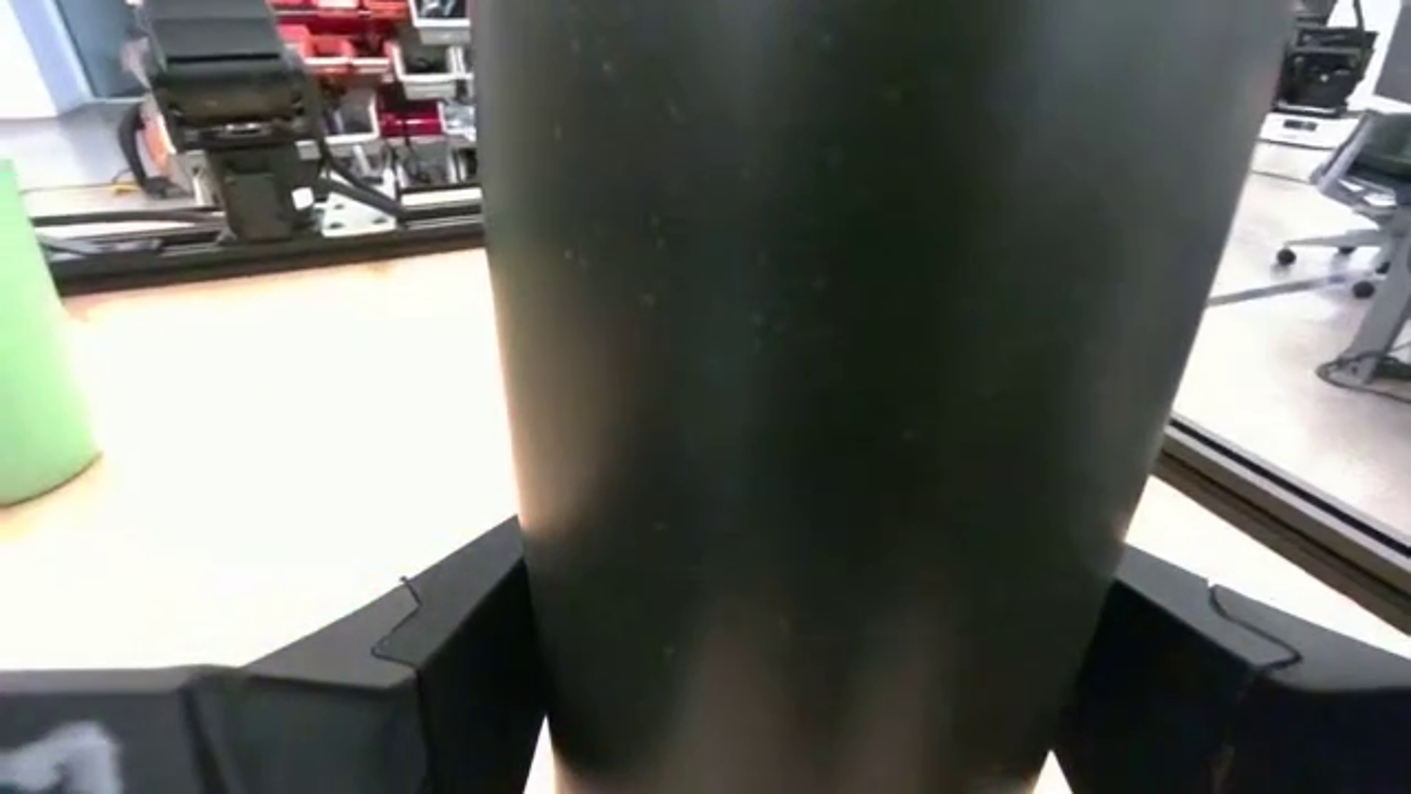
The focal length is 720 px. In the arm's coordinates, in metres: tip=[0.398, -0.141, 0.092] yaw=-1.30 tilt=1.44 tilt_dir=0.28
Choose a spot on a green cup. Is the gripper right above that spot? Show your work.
Green cup: at (47, 431)
Where the gripper would land: below the image
Offset right in the image ≈ -0.268 m
Offset up in the image ≈ 0.146 m
Image right, in the arm's axes = (cos(yaw), sin(yaw)) = (cos(-1.30), sin(-1.30)) = (0.267, -0.964)
Image up, in the arm's axes = (-sin(yaw), cos(yaw)) = (0.964, 0.267)
Move = offset right · image right + offset up · image up = -0.268 · (0.267, -0.964) + 0.146 · (0.964, 0.267) = (0.069, 0.297) m
Target = tip + move = (0.398, -0.141) + (0.069, 0.297) = (0.467, 0.156) m
Length of the move = √(0.069² + 0.297²) = 0.305 m
Lined up (within 0.02 m)? 0.305 ≥ 0.02, so no
